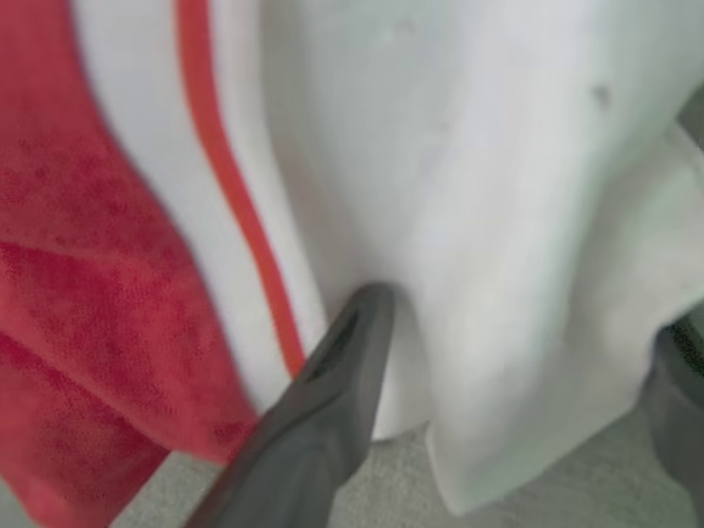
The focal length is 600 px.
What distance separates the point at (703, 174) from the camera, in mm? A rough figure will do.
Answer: 83
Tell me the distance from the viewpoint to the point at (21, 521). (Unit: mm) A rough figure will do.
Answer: 199
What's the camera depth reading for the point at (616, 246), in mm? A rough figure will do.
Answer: 86
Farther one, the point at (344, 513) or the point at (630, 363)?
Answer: point at (344, 513)
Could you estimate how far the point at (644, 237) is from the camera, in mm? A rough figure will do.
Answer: 85
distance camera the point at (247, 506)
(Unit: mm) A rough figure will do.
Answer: 70
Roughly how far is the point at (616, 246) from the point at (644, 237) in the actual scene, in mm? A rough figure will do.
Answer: 5
